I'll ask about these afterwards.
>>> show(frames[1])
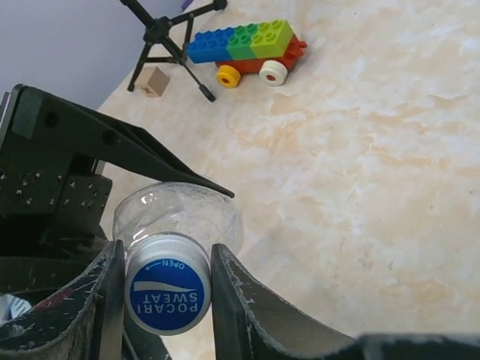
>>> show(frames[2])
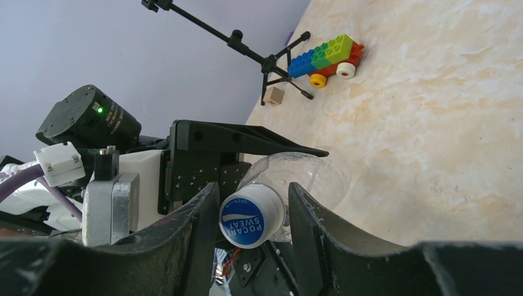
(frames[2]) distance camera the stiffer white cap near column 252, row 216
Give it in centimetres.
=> Approximately 13 cm.
